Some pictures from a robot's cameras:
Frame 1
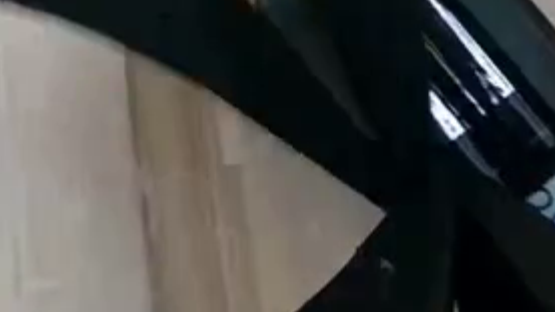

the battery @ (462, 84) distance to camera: 10.1 cm
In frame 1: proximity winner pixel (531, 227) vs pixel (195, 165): Pixel (531, 227)
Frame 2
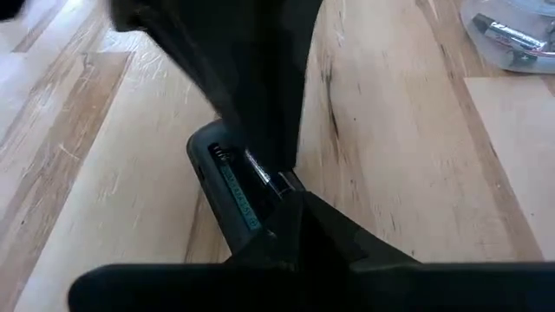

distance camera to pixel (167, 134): 16.2 cm
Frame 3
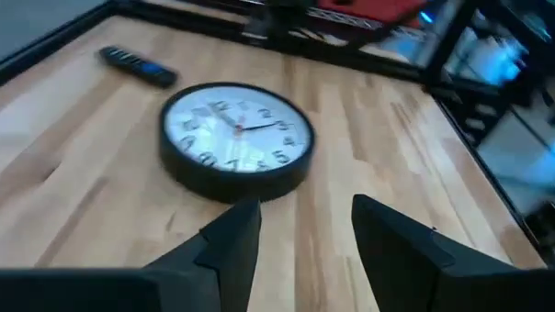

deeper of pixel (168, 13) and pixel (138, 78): Pixel (168, 13)
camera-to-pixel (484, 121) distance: 78.7 cm
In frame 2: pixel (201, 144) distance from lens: 13.8 cm
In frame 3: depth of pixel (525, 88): 73.7 cm
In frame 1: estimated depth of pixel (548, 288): 6.2 cm
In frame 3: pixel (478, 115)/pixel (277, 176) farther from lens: Pixel (478, 115)
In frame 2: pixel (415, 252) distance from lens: 12.1 cm
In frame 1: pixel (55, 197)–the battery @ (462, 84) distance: 8.2 cm
